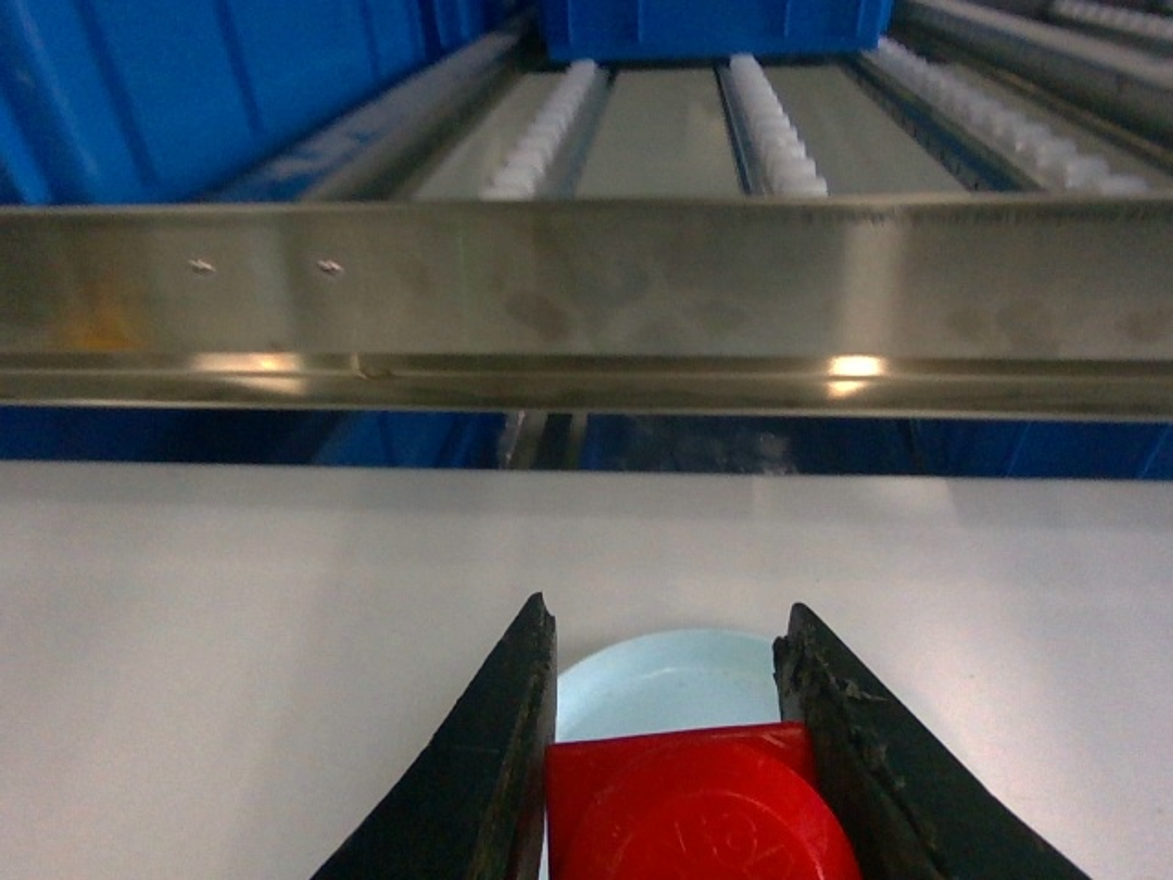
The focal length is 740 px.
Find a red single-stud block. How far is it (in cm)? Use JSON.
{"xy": [706, 805], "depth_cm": 6.8}
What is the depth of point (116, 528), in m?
0.419
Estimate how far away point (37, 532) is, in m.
0.420
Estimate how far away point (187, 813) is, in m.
0.307
